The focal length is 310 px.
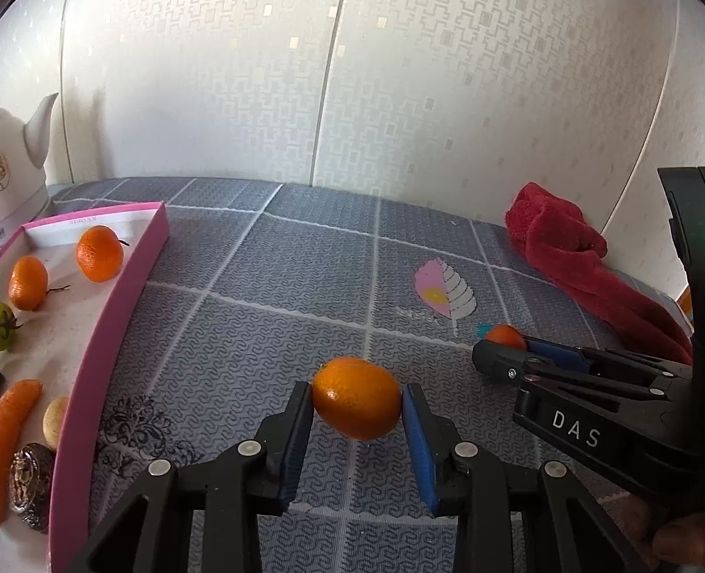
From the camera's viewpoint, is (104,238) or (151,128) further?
(151,128)

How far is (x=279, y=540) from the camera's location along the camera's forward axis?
3.40 inches

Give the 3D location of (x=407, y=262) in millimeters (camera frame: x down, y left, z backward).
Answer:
(-19, -43, -238)

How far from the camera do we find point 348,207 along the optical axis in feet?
0.946

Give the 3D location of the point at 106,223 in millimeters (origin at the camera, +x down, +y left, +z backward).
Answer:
(-58, 208, -193)

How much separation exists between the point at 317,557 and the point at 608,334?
1.002 ft

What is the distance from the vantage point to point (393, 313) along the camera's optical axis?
0.192 m

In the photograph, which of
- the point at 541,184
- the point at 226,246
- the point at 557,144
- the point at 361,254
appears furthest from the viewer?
the point at 541,184

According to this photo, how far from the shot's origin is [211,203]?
26.4 centimetres

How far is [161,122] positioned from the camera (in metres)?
0.267

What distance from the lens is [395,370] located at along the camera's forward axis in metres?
0.159

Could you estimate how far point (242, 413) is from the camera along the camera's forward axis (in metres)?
0.127

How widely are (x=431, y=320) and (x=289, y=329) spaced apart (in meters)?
0.091

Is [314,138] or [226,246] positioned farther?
[314,138]

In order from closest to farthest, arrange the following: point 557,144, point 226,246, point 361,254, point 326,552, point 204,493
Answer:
point 204,493
point 326,552
point 226,246
point 361,254
point 557,144

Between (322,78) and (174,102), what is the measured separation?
169 mm

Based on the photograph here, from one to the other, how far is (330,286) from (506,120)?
9.95 inches

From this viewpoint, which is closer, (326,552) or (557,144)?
(326,552)

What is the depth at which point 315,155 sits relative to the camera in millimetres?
305

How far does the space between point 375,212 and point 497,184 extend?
0.149 meters

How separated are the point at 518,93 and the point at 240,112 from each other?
11.30 inches

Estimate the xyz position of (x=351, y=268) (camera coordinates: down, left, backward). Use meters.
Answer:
(-0.013, 0.001, -0.220)

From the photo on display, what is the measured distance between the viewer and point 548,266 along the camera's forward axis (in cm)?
23.7
